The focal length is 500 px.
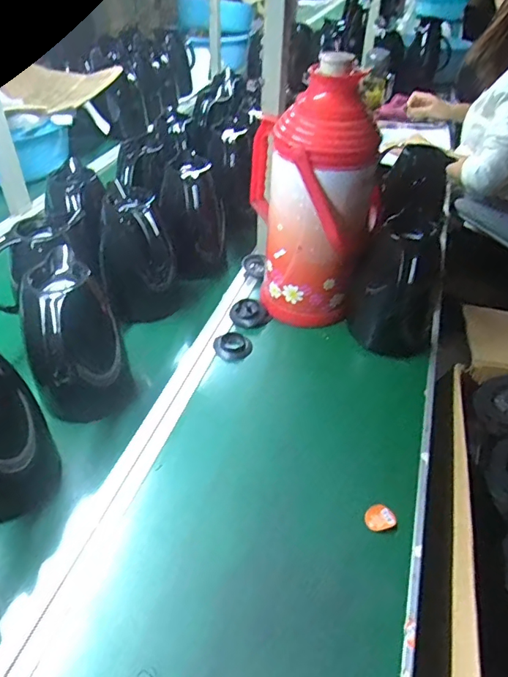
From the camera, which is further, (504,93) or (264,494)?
(504,93)

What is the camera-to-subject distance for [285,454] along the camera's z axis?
677 millimetres

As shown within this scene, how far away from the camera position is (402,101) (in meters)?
1.559

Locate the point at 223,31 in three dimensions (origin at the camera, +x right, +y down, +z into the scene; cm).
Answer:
(-11.6, -117.5, 192.1)

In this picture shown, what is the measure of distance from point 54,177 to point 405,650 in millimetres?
813

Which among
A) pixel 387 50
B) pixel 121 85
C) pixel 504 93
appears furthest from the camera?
pixel 387 50

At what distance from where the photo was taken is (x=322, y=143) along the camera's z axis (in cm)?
69.3

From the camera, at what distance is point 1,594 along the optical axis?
557 mm

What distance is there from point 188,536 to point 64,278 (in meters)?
0.350

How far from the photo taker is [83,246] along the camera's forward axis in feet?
2.653

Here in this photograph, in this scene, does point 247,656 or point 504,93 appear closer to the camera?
point 247,656

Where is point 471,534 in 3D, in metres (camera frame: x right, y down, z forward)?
(0.272, 0.246, 0.629)

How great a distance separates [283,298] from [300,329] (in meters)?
0.062

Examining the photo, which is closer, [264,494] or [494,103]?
[264,494]

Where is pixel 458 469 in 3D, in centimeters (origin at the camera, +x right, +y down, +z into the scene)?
(28.5, 18.2, 69.9)

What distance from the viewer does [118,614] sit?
49.9 centimetres

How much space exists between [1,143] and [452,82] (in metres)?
1.429

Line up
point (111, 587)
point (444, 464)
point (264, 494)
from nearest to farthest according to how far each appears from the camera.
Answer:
point (111, 587)
point (264, 494)
point (444, 464)

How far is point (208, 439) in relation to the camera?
0.674m

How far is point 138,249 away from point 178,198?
0.147 meters

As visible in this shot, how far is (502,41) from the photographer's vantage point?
941 millimetres

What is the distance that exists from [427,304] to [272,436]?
334mm

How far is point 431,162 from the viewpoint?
946 mm
